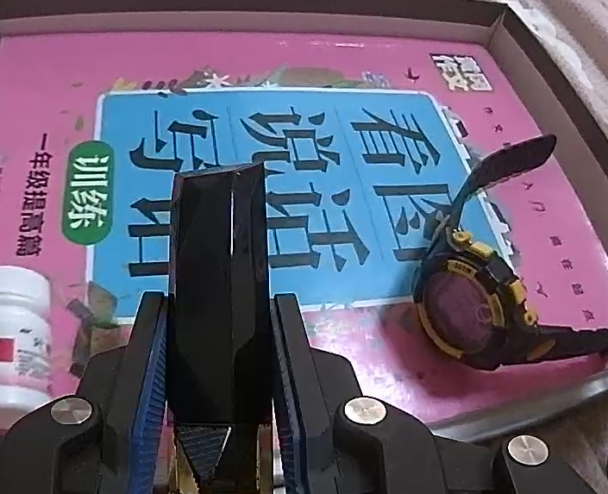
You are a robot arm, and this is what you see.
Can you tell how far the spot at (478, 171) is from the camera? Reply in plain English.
It's roughly 8.4 in from the lens.
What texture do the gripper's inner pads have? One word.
Ridged
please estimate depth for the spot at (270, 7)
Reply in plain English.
Around 10.3 in.
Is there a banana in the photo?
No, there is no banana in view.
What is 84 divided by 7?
It is 12
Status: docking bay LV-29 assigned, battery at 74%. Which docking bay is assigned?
Bay LV-29
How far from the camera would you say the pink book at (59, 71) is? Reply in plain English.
Around 8.9 in.
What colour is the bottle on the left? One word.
White
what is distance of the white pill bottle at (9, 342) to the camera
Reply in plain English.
Estimated at 5.2 in.
